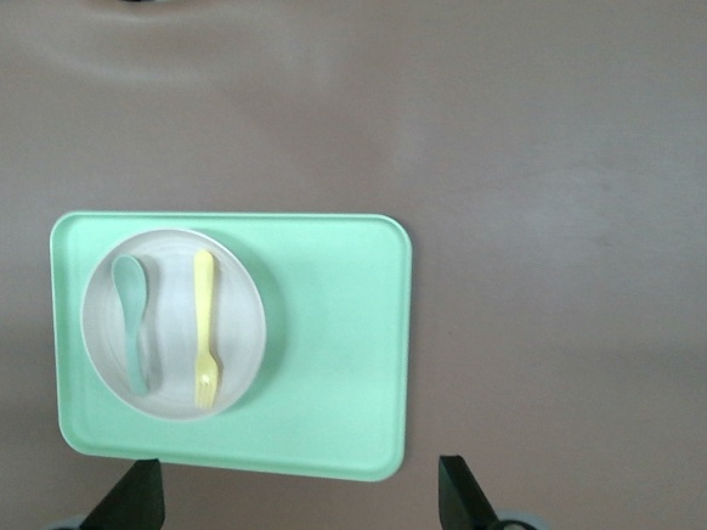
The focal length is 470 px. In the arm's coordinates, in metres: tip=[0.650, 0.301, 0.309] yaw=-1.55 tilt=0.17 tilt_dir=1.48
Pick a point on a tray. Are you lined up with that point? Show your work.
Tray: at (329, 342)
Spot straight below the gripper: (371, 324)
Error right in the image ≈ -0.041 m
Error up in the image ≈ -0.019 m
Image right, in the arm's axes = (cos(yaw), sin(yaw)) = (cos(-1.55), sin(-1.55)) = (0.021, -1.000)
Image up, in the arm's axes = (-sin(yaw), cos(yaw)) = (1.000, 0.021)
Move = error right · image right + error up · image up = -0.041 · (0.021, -1.000) + (-0.019) · (1.000, 0.021) = (-0.020, 0.041) m
New position = tip + move = (0.650, 0.301) + (-0.020, 0.041) = (0.630, 0.342) m
Length of the move = √((-0.020)² + 0.041²) = 0.046 m
Lined up (within 0.02 m)? 0.046 ≥ 0.02, so no
